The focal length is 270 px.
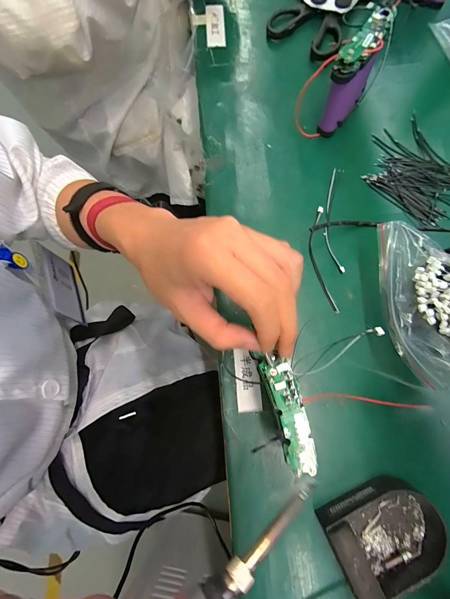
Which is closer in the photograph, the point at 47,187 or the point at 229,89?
the point at 47,187

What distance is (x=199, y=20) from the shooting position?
45.8cm

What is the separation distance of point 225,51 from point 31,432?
56.3 cm

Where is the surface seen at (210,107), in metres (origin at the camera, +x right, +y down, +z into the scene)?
(-0.017, -0.266, 0.409)

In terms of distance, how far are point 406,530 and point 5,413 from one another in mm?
389

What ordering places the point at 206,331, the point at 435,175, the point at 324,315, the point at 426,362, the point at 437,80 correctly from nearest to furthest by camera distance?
the point at 206,331 < the point at 426,362 < the point at 324,315 < the point at 435,175 < the point at 437,80

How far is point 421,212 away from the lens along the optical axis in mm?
332

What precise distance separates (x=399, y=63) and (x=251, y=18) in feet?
0.779

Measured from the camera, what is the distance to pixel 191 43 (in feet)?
1.462

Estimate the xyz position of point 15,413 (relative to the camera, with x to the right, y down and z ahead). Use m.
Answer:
(-0.192, 0.109, 0.263)

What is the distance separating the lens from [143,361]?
451 millimetres

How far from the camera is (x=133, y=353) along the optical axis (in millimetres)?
445

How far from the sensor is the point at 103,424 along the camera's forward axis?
1.198 feet

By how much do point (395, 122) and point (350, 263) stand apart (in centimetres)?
22.4

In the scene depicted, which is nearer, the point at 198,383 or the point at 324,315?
the point at 324,315

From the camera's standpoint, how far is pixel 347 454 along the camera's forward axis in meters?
0.263

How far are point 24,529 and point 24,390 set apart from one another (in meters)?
0.213

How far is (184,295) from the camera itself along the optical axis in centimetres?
18.8

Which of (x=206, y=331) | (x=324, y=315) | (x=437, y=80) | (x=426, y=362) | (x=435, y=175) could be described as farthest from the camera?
(x=437, y=80)

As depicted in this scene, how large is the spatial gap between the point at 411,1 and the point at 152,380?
2.338 ft

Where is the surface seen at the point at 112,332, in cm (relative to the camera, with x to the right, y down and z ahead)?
(-18.9, 6.2, 48.4)

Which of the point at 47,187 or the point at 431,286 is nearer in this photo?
the point at 431,286

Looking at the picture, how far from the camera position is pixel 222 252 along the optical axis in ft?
0.529
